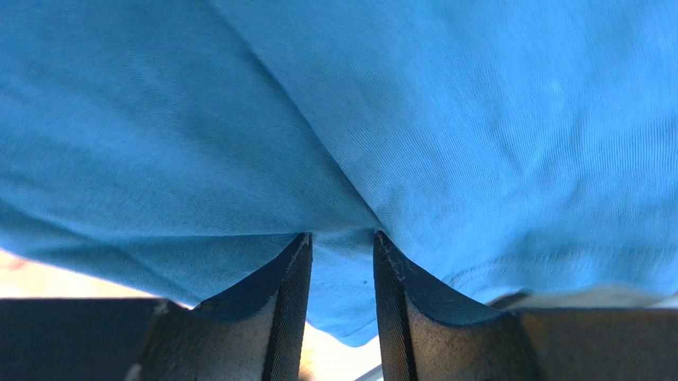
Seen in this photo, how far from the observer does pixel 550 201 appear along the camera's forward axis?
0.158 metres

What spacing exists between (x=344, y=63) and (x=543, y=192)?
10.8 cm

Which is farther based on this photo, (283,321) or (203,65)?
(203,65)

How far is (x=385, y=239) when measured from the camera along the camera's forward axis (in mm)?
131

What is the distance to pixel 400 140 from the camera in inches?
5.01

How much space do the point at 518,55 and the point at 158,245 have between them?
0.158m

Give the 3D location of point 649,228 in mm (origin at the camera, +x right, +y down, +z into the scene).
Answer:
(153, 17, 170)

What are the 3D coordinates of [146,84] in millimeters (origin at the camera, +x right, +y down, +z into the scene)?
(-60, -33, 103)

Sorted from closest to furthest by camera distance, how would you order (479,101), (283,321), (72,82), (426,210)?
(283,321) → (72,82) → (479,101) → (426,210)

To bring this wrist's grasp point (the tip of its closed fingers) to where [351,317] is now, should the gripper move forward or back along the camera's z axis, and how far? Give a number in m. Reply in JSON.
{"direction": "forward", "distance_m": 0.057}

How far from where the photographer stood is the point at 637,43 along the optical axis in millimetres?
111

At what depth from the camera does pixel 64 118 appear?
104 millimetres

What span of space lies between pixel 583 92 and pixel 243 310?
135 millimetres

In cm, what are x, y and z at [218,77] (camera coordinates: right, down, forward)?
(-3.9, -3.6, 10.7)

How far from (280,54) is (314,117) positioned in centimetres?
2.4

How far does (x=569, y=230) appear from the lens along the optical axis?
0.173 metres

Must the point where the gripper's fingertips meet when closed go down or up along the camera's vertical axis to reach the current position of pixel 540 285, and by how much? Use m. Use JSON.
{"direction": "down", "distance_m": 0.033}

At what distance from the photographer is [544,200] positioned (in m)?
0.157

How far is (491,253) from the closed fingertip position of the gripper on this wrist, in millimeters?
87

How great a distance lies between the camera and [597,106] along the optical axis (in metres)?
0.128

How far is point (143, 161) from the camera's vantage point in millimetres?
117

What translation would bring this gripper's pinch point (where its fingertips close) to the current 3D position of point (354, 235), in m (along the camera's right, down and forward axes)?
(0.006, -0.001, 0.005)

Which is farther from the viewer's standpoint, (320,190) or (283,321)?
(320,190)

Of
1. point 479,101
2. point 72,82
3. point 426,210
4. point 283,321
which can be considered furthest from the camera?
point 426,210

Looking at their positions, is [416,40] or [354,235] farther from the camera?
[354,235]

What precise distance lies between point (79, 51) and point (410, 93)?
0.098 meters

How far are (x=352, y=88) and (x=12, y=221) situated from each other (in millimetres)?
134
